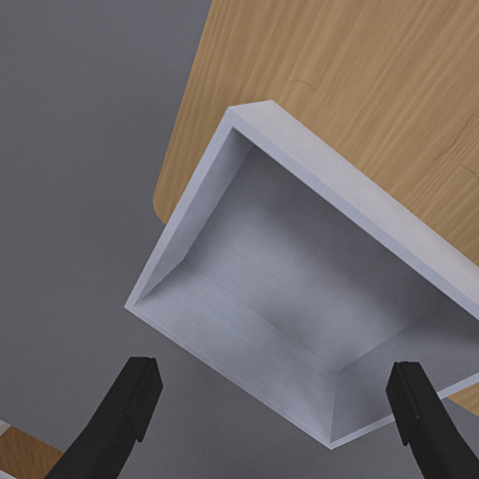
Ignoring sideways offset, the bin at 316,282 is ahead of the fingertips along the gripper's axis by 2.5 inches.
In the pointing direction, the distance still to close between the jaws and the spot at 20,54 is 4.4 inches.
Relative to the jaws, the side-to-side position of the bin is 0.9 inches right.
